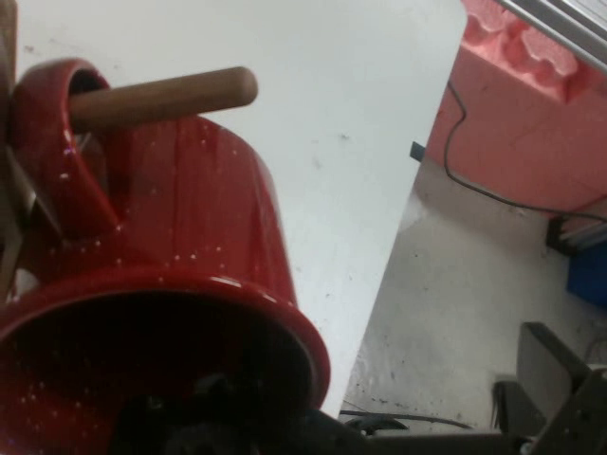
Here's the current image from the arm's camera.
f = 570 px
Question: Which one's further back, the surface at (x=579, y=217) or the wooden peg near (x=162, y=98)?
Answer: surface at (x=579, y=217)

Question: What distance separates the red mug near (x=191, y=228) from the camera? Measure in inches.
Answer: 6

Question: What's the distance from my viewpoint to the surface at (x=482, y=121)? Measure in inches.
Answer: 43

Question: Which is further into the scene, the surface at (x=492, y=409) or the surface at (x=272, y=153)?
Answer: surface at (x=492, y=409)

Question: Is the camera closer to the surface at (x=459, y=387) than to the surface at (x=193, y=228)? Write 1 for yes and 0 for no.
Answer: 0

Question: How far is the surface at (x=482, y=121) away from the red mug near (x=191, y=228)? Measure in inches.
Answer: 41

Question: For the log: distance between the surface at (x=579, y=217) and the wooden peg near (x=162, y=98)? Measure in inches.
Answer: 51

